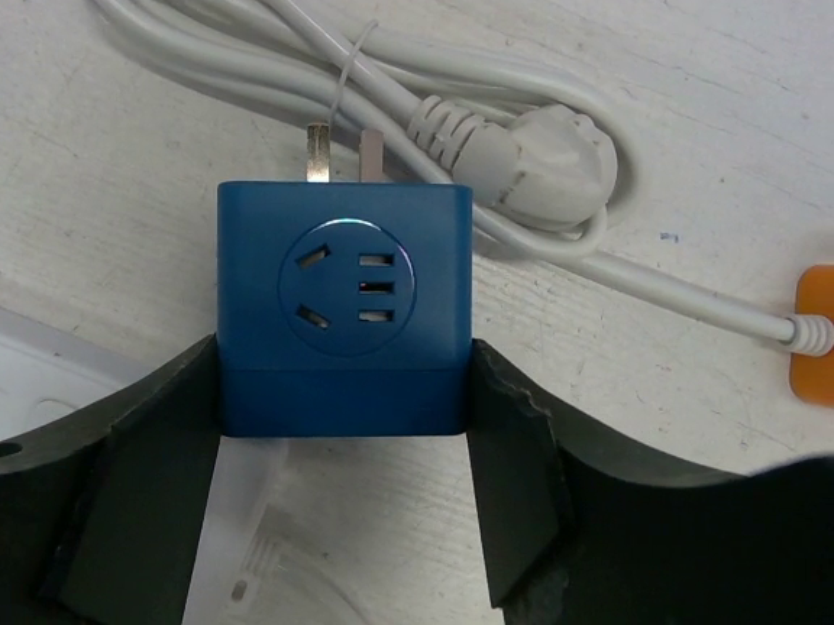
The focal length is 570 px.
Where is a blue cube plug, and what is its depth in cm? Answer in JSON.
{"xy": [343, 279], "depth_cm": 12.7}
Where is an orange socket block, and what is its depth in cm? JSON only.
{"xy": [810, 373], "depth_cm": 19.0}
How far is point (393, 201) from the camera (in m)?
0.128
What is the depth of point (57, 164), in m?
0.180
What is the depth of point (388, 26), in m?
0.185
